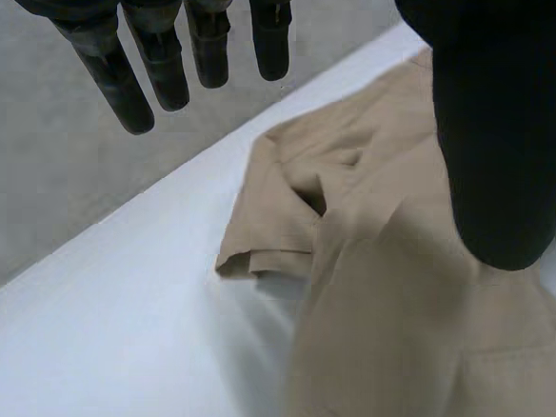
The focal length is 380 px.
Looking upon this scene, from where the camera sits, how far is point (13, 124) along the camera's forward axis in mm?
575

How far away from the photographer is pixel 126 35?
60.4 cm

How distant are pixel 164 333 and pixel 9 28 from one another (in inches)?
20.15

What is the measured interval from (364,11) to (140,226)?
62.1 centimetres

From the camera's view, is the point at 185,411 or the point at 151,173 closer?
the point at 185,411

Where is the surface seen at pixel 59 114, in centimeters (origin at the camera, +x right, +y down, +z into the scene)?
(-34.9, -15.0, 59.7)

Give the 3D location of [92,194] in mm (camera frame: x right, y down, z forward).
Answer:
(-324, -24, 654)

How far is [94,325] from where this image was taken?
0.39m

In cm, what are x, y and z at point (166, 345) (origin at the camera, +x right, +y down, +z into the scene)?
(-9.5, 11.7, 31.7)

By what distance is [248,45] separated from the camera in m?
0.69

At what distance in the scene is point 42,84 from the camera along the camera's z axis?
0.57m

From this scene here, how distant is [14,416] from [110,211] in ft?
1.29

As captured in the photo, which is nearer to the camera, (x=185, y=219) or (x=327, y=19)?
(x=185, y=219)

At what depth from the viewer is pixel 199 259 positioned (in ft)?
1.32

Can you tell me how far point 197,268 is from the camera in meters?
0.39

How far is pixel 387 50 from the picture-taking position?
70.0cm

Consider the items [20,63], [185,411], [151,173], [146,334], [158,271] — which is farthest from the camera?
[151,173]

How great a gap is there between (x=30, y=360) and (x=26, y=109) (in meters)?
0.38

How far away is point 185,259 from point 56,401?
0.561 feet

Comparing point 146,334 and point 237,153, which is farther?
point 237,153

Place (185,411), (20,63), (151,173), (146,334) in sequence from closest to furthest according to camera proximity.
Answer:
(185,411) < (146,334) < (20,63) < (151,173)

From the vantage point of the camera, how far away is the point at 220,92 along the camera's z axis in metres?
0.70

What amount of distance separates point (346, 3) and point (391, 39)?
0.12 meters
